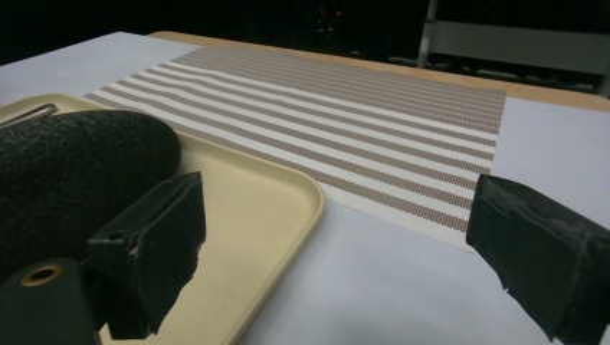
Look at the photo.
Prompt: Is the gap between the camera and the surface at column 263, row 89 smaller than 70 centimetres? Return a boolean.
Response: True

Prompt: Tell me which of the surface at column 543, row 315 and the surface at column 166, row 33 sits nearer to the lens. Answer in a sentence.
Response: In this photo, of the surface at column 543, row 315 and the surface at column 166, row 33, the one closer to the camera is the surface at column 543, row 315.

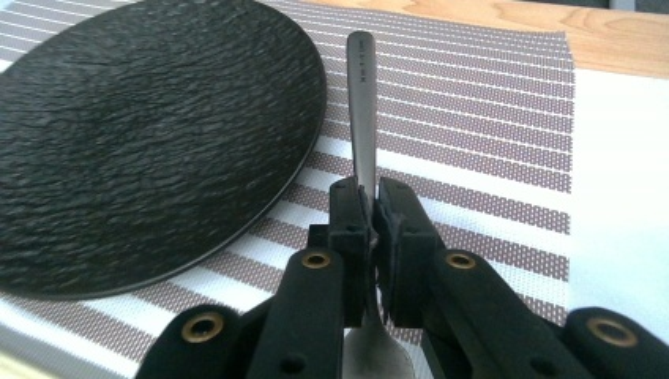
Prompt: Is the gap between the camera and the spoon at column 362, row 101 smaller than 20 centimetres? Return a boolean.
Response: True

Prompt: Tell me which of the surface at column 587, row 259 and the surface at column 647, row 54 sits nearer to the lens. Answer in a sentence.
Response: In this photo, of the surface at column 587, row 259 and the surface at column 647, row 54, the one closer to the camera is the surface at column 587, row 259.

